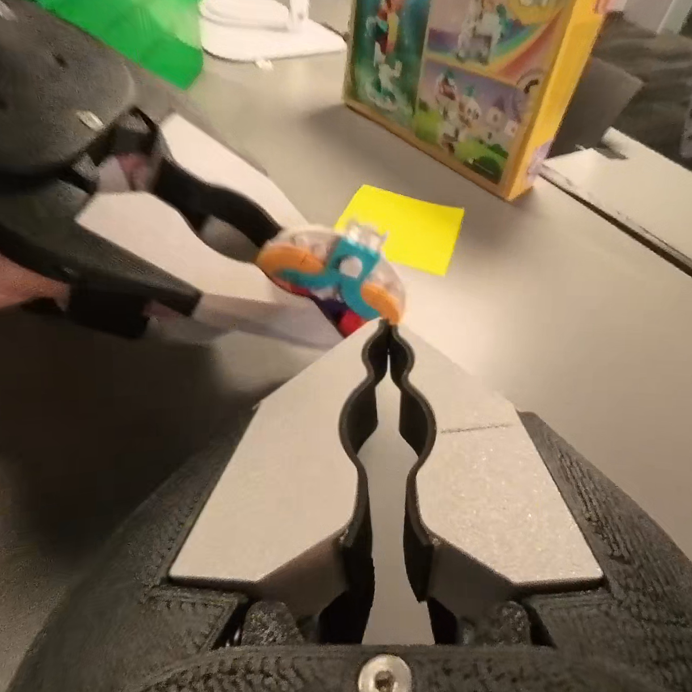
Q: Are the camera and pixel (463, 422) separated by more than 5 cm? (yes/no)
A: Yes
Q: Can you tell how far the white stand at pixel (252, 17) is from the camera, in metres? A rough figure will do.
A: The camera sees the white stand at pixel (252, 17) at a depth of 0.55 m.
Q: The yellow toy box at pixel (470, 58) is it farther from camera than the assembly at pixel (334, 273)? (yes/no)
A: Yes
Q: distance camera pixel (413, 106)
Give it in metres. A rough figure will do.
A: The distance between the lens and pixel (413, 106) is 0.38 m.
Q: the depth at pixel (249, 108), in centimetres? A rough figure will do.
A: Pixel (249, 108) has a depth from the camera of 42 cm.
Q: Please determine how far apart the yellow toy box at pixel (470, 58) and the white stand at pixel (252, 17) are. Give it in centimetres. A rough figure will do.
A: The white stand at pixel (252, 17) lies at a distance from the yellow toy box at pixel (470, 58) of about 34 cm.
